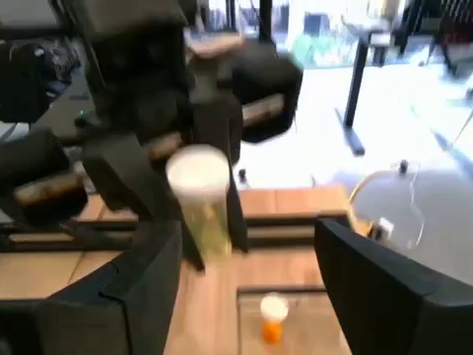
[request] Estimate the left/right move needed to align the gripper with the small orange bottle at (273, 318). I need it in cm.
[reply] right by 3.9 cm
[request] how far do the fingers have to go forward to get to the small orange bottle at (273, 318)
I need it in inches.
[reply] 5.9 in
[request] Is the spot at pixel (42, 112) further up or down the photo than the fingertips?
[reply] up
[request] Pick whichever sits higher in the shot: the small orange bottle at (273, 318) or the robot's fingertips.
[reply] the robot's fingertips
